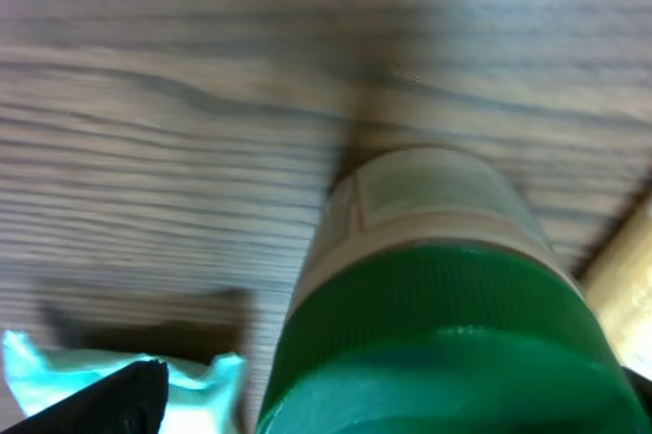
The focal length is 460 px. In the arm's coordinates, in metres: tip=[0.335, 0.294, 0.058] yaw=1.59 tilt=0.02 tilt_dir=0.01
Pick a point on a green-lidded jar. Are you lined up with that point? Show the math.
Green-lidded jar: pixel (448, 377)
Spot straight below the gripper: (382, 243)
Offset right in the picture ≈ 0.009 m
Offset up in the picture ≈ 0.024 m (measured in the arm's xy plane; from this camera angle, the point appears below the landing spot)
Picture right, in the arm's axes = (cos(yaw), sin(yaw)) = (cos(1.59), sin(1.59)) = (-0.019, 1.000)
Picture up, in the arm's axes = (-sin(yaw), cos(yaw)) = (-1.000, -0.019)
Move = offset right * picture right + offset up * picture up = 0.009 * (-0.019, 1.000) + 0.024 * (-1.000, -0.019) = (-0.024, 0.009) m
New position = tip + move = (0.335, 0.294) + (-0.024, 0.009) = (0.311, 0.303) m
Distance to move = sqrt((-0.024)^2 + 0.009^2) = 0.026 m
Lined up (within 0.02 m)? 0.026 >= 0.02, so no
